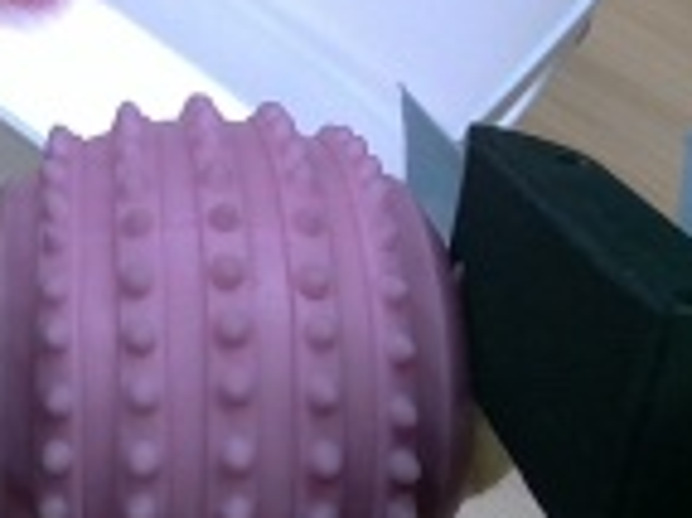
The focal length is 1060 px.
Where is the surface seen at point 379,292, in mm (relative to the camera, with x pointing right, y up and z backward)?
(2, -3, -86)

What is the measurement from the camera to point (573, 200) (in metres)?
0.086

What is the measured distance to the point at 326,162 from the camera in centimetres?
9.4

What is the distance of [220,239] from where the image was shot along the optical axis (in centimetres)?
8.3

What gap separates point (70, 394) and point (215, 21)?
1.030ft

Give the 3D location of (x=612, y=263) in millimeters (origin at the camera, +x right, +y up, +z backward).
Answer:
(17, 0, -77)

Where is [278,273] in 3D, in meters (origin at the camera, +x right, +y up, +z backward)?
(-0.006, -0.001, -0.084)

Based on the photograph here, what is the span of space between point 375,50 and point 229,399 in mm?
296

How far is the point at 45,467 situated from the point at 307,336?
2.2 cm

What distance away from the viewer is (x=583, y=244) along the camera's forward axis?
80 millimetres

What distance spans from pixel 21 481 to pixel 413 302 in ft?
0.113

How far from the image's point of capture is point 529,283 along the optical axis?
0.085m

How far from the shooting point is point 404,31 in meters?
0.351

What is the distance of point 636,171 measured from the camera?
399mm

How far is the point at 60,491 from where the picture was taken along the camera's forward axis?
0.078 meters

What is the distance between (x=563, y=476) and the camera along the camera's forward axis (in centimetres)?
8.2
